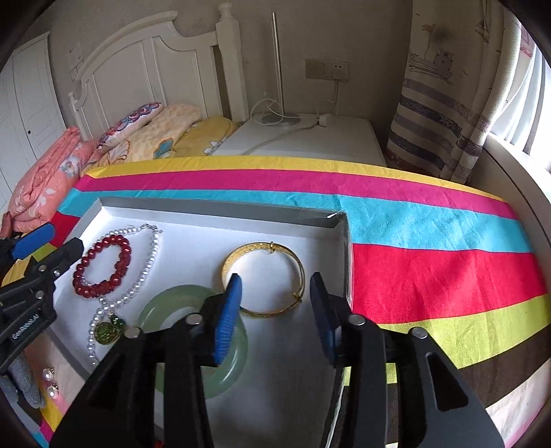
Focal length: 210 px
1. I'm trying to tell which is farther from the camera, the striped cloth at column 430, row 241 or the point at column 430, row 181. Use a full sentence.
Of the striped cloth at column 430, row 241 and the point at column 430, row 181, the one with the larger depth is the point at column 430, row 181.
2. How far away from the viewer does the shallow white tray at column 193, row 238 sit? Use a full sentence.
Looking through the camera, the shallow white tray at column 193, row 238 is about 181 millimeters away.
3. Tell me by how much the point at column 110, row 214 is farther from the camera than the point at column 293, row 362. Use a full sentence.
In this image, the point at column 110, row 214 is behind the point at column 293, row 362 by roughly 98 millimeters.
